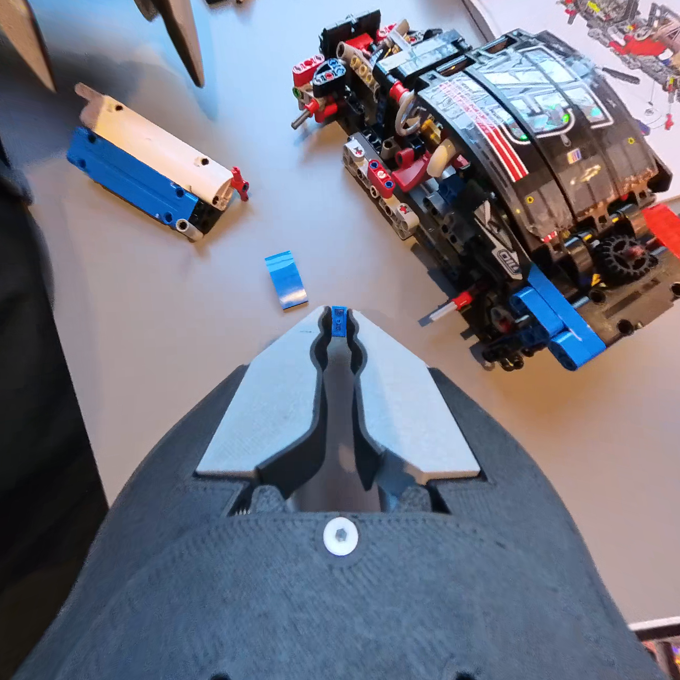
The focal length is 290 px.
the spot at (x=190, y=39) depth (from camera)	0.162 metres.
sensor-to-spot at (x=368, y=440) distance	0.071 metres.
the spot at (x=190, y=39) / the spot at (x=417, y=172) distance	0.150 metres.
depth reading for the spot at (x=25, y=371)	0.152 metres.
